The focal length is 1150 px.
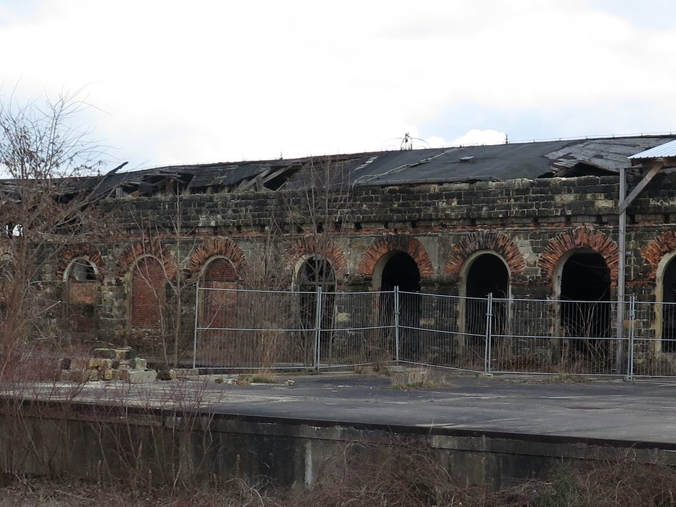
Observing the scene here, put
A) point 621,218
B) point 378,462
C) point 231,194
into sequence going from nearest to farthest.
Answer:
point 378,462
point 621,218
point 231,194

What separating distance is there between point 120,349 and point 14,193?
743 centimetres

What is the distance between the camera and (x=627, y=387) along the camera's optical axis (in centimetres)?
1786

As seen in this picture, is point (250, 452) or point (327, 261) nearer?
point (250, 452)

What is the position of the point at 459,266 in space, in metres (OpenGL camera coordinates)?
(2.34, -0.25, -22.37)

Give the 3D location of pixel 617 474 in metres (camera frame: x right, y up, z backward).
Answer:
(2.09, -1.65, -8.74)

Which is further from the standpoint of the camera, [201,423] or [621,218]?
[621,218]

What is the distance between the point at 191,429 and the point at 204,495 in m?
1.00

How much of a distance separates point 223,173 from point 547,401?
47.3ft

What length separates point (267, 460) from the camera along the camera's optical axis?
10.6 metres

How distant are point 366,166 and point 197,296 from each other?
24.2 feet

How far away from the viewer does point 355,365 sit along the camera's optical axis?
2058 centimetres

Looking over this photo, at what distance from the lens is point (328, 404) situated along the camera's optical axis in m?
13.3

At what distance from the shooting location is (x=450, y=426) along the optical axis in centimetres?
1026

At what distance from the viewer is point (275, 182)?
2606 centimetres

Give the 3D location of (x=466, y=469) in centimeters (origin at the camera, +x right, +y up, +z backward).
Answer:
(105, -178, -955)

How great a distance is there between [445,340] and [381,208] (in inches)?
122

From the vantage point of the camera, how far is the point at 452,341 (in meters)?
21.8

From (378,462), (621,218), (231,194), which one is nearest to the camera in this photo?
(378,462)

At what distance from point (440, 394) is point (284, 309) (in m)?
6.71

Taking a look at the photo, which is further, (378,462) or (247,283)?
(247,283)

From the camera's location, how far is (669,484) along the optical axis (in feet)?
28.0

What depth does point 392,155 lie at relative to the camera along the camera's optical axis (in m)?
27.6
